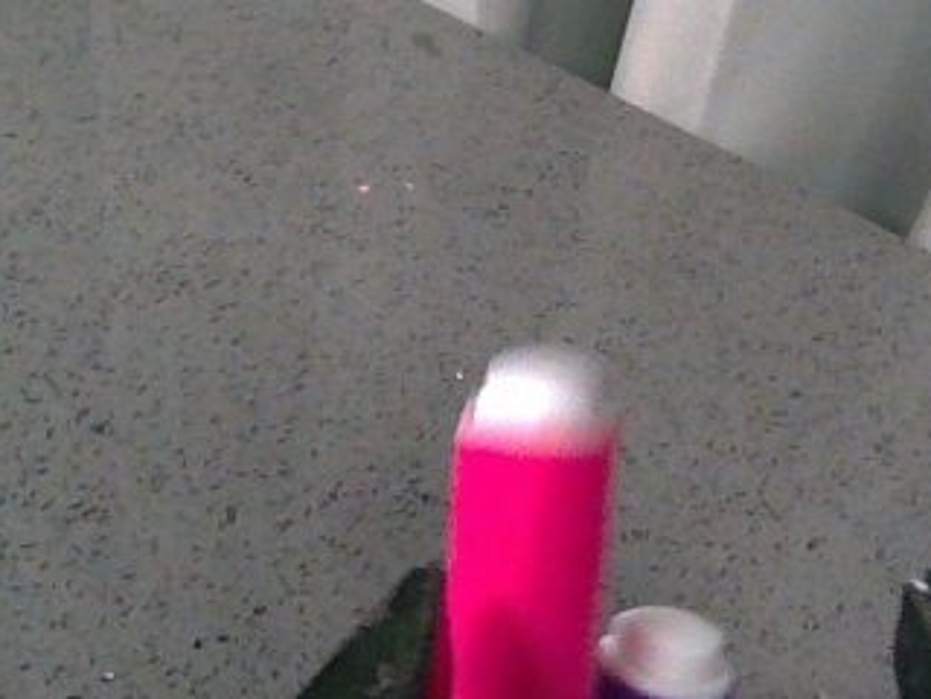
Which ways, and how much each, should the gripper shift so its fingertips land on the pink pen?
Answer:
About 1.0 centimetres to the left, 1.5 centimetres up and 0.1 centimetres forward.
